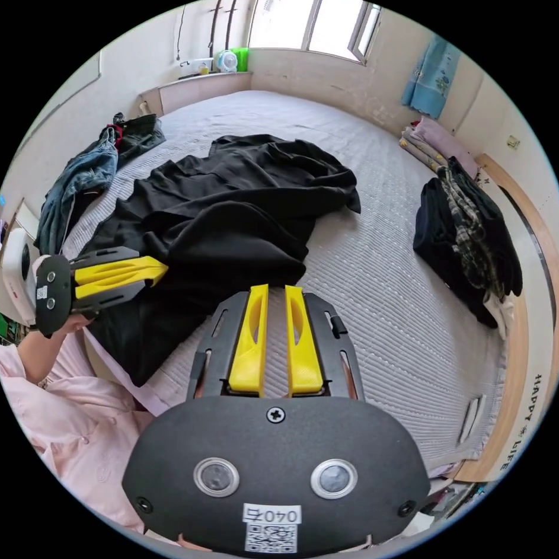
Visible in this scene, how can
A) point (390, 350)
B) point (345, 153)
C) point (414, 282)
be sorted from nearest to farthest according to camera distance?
1. point (390, 350)
2. point (414, 282)
3. point (345, 153)

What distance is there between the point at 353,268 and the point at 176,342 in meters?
0.362

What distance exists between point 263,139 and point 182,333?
0.671m

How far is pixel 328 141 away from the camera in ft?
2.013

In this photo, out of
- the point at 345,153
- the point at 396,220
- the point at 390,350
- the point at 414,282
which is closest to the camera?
the point at 390,350

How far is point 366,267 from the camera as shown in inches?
13.26

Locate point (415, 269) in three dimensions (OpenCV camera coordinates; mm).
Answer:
(378, -31, 367)

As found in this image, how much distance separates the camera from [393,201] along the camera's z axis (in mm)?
479

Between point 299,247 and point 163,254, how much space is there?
23.9 cm

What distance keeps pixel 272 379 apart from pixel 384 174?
0.853m

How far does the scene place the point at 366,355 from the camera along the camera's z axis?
26.0cm

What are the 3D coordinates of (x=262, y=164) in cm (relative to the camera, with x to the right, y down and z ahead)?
(-4.9, -33.9, 42.0)

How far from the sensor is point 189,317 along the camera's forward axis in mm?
238

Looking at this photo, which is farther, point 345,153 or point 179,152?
point 345,153

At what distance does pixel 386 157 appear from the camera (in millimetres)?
682

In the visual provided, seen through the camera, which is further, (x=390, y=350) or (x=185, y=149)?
(x=185, y=149)

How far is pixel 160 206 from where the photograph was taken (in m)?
0.313

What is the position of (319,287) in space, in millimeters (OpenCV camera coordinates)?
(74, 15, 299)

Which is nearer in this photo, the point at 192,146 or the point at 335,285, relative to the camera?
the point at 335,285

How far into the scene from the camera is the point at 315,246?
13.23 inches

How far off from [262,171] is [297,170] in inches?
4.12

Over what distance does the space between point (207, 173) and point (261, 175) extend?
0.153 metres

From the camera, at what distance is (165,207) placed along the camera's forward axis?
12.39 inches
